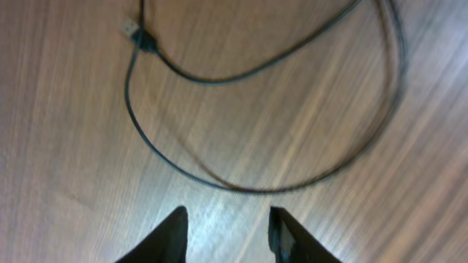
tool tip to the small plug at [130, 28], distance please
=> About 19.2 cm from the small plug at [130, 28].
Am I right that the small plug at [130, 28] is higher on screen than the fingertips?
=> Yes.
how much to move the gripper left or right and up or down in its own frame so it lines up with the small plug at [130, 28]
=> The gripper should go 9.1 cm left and 6.7 cm up.
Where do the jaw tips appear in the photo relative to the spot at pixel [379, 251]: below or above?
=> In the photo, the jaw tips are above the spot at pixel [379, 251].
